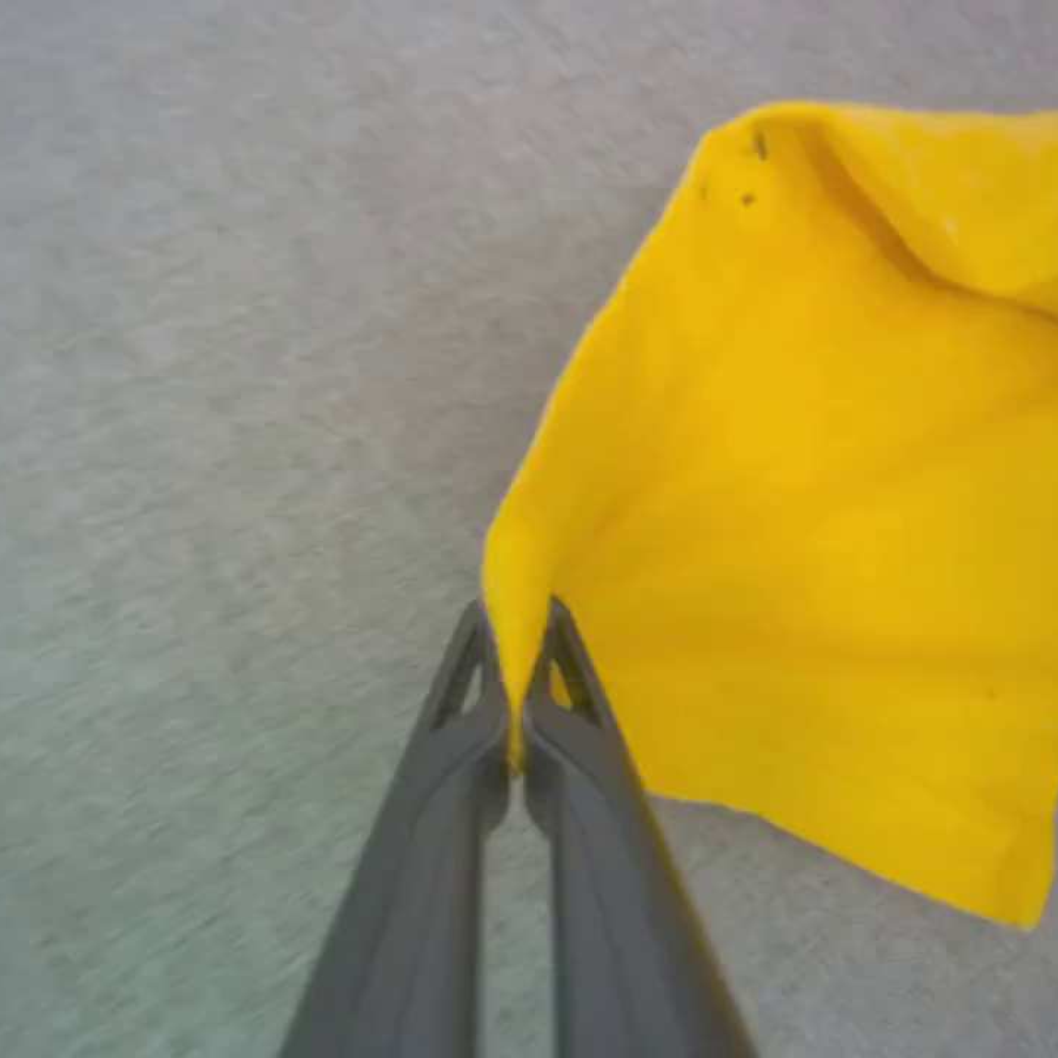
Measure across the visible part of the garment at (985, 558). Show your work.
Physical size ≈ 16.7 cm
Opposite edges: (985, 115), (985, 916)
Apparent size = 916 - 115 = 801 px
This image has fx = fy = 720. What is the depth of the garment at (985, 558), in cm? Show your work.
Depth = focal length * physical size / apparent size = 720 * 16.7 / 801 = 15.0 cm
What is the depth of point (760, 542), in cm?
13.7
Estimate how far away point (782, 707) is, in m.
0.137
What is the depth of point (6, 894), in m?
0.105
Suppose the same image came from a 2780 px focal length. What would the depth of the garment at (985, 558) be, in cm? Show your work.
Depth = focal length * physical size / apparent size = 2780 * 16.7 / 801 = 58.0 cm
